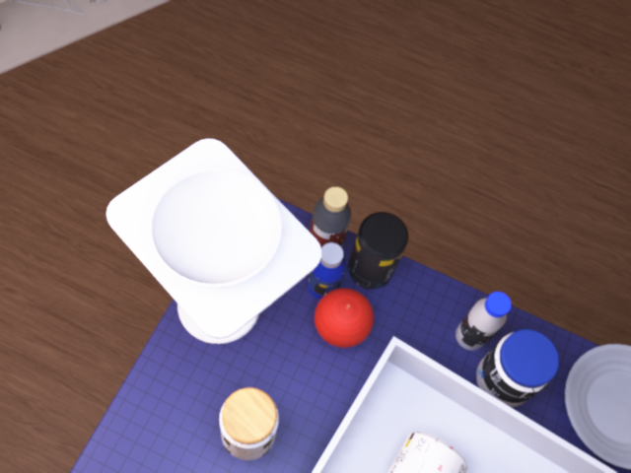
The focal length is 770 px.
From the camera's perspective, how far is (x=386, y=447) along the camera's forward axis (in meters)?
1.010

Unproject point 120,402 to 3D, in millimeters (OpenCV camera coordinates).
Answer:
(-253, 216, 1008)

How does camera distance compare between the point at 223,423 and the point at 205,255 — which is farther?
the point at 223,423

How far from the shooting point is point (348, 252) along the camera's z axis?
1.128 m

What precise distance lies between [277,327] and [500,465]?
13.64 inches

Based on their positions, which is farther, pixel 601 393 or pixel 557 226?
pixel 557 226

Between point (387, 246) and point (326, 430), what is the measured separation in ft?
0.832

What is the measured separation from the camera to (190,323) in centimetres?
105.3

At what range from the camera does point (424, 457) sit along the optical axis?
36.62 inches

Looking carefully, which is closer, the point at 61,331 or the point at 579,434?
the point at 579,434

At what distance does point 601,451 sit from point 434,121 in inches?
50.29

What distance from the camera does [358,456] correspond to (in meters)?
1.002

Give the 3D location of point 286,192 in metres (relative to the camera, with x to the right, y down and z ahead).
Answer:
(-0.075, -0.114, 2.009)

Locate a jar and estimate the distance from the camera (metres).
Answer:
[518, 367], 0.959 metres

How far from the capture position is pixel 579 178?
210.6 centimetres

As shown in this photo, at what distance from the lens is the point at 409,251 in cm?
196.7

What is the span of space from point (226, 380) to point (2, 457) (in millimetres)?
895

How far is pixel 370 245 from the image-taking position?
1000mm
